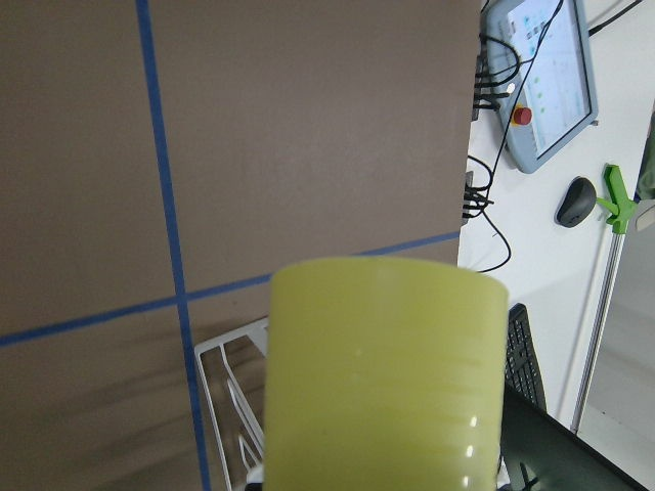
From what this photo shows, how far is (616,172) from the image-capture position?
3.344 ft

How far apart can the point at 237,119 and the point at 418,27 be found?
0.787 ft

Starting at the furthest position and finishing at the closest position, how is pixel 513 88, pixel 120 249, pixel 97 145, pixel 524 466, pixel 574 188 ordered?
1. pixel 574 188
2. pixel 524 466
3. pixel 513 88
4. pixel 120 249
5. pixel 97 145

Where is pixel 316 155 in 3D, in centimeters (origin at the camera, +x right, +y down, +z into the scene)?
(-1.3, -9.6, 51.7)

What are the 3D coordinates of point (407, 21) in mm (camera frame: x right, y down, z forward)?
(88, -248, 528)

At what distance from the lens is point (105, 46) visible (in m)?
0.383

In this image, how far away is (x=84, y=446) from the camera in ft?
1.563

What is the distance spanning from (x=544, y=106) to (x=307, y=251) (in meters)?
0.534

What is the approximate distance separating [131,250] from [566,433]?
618 mm

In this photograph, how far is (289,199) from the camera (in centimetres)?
51.6

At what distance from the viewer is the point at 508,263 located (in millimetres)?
936

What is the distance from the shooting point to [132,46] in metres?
0.393

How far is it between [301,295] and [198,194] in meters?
0.372

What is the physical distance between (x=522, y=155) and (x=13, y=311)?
756mm

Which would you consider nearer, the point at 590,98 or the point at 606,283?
the point at 590,98

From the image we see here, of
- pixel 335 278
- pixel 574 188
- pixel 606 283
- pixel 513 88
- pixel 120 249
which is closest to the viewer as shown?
pixel 335 278

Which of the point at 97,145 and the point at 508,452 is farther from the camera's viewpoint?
the point at 508,452

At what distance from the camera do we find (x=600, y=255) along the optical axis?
1118 mm

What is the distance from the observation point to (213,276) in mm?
495

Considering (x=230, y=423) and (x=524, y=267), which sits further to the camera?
(x=524, y=267)

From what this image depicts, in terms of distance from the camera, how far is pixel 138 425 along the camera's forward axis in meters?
0.502

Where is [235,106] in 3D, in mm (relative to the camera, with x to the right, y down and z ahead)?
(-89, -132, 454)

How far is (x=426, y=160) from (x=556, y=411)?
3.220 ft
